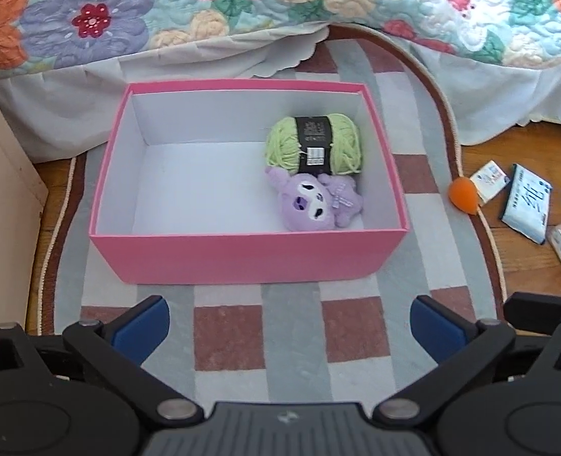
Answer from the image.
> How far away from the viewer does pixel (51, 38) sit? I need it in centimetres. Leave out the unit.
33.5
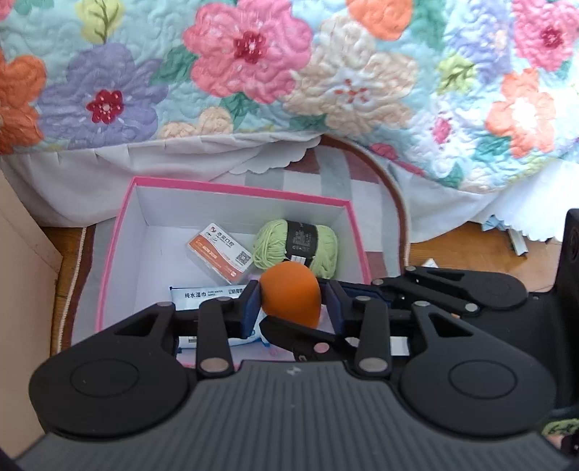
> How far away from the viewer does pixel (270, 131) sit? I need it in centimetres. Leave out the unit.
37.5
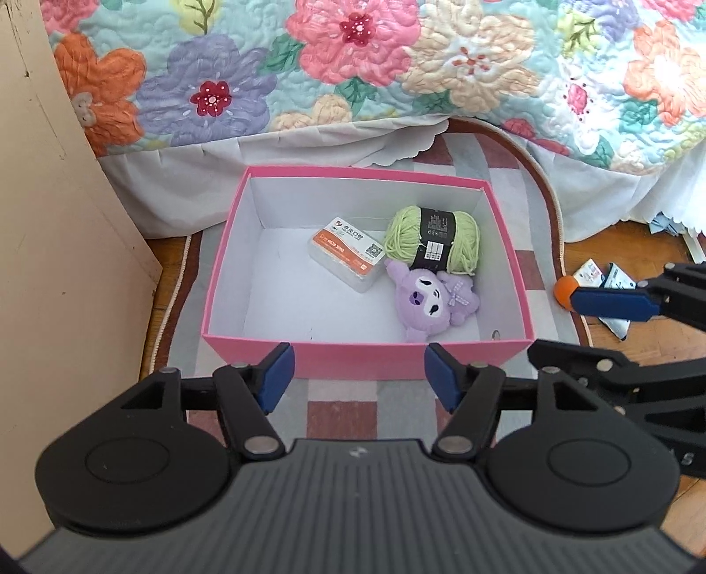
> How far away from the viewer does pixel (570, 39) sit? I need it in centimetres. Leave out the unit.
24.9
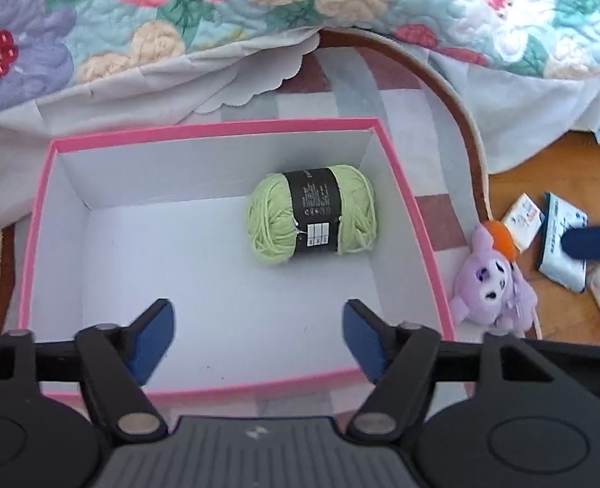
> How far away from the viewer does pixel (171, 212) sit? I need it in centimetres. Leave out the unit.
38.3
